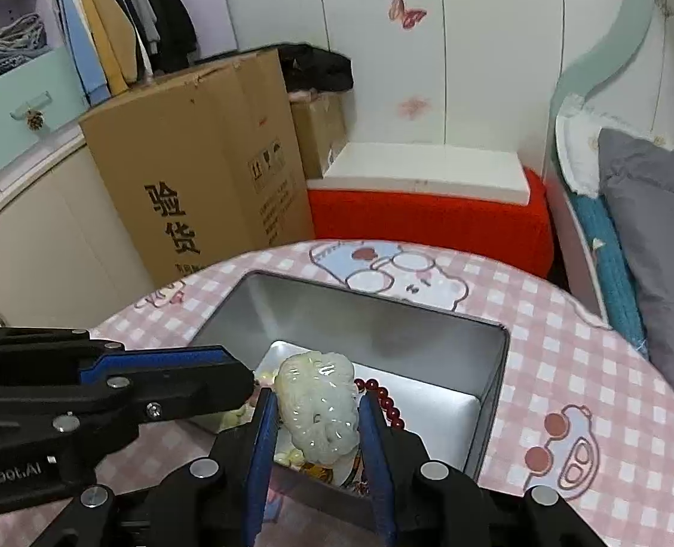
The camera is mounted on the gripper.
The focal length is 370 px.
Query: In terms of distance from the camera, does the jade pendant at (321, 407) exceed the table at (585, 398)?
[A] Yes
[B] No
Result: [B] No
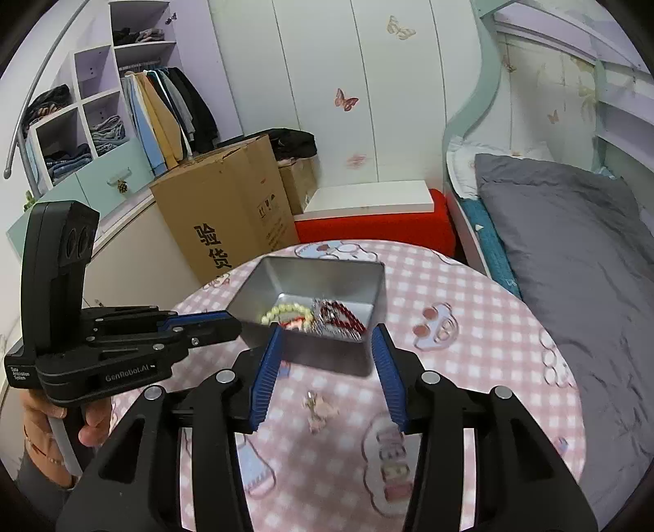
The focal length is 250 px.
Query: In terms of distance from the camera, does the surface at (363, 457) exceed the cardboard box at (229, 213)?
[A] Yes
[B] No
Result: [B] No
